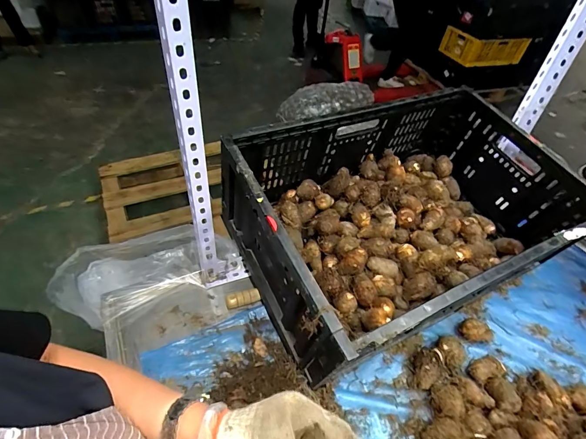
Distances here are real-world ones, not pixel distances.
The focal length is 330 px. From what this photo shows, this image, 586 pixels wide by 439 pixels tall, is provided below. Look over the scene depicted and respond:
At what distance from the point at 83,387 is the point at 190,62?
33.7 cm

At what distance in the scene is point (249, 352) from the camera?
57.3 cm

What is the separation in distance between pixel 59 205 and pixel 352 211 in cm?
201.3

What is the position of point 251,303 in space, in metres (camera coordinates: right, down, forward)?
(-0.081, 0.162, 0.631)

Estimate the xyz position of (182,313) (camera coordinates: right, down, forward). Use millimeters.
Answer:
(-211, 177, 613)

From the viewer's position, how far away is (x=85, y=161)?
7.568ft

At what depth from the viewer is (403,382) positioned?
0.566m

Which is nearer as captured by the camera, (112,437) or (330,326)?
(112,437)

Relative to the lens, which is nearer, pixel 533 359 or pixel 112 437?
pixel 112 437

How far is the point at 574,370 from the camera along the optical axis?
613 mm

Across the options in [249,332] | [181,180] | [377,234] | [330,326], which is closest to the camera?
[330,326]

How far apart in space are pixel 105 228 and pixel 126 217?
14.0cm

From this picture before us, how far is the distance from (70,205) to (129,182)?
14.65 inches

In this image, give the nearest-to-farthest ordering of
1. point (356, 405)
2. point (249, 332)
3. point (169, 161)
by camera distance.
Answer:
point (356, 405) < point (249, 332) < point (169, 161)

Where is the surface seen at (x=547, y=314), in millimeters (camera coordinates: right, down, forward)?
(513, 193, 692)

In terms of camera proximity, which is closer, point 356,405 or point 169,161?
point 356,405

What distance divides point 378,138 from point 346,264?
31.3 cm

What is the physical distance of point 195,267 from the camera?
25.91 inches

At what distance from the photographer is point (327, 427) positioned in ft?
0.902

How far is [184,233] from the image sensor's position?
2.857 feet

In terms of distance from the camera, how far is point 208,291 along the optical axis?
0.650 meters

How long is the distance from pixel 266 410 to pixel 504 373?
0.484 meters

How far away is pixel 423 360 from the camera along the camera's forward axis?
1.853 ft
